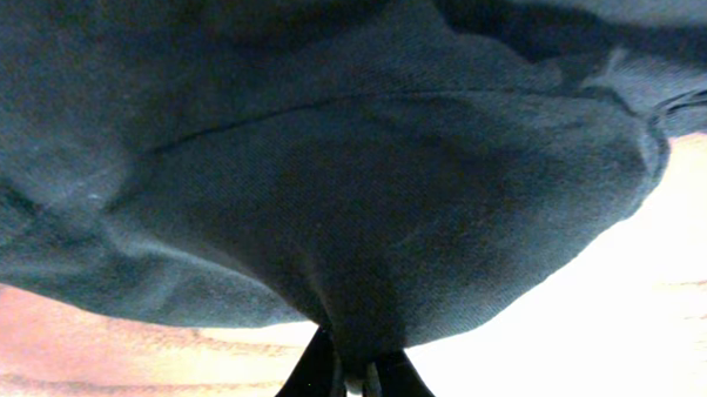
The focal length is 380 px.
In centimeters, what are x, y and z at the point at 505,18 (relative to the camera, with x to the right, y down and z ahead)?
(3.2, -3.8, 8.0)

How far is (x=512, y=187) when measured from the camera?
97mm

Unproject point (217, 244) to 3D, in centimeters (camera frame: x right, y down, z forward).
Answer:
(-3.7, 1.3, 10.5)

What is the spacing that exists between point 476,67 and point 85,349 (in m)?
0.160

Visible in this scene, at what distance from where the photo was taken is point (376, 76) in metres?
0.086

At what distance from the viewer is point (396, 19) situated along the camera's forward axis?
0.079 m

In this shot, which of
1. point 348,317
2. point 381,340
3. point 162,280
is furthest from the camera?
point 162,280

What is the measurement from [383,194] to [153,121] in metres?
0.060

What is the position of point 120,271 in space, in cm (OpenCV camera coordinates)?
(-7.1, 2.2, 11.6)

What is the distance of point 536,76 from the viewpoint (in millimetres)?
85

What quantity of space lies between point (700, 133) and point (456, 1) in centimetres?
7.5

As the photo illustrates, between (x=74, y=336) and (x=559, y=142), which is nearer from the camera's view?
(x=559, y=142)

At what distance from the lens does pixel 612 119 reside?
3.50 inches

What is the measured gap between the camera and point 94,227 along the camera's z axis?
10.8cm

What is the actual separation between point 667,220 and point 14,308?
0.211 meters

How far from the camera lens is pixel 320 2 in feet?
0.258

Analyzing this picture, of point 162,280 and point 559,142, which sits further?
point 162,280

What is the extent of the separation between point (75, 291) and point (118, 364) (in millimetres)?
41

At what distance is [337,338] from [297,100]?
5.5 cm

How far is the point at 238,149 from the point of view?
9.5cm

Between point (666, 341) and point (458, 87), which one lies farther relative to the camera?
point (666, 341)

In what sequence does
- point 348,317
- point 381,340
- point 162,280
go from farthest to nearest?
point 162,280 > point 348,317 > point 381,340

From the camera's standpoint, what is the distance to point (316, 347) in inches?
2.84
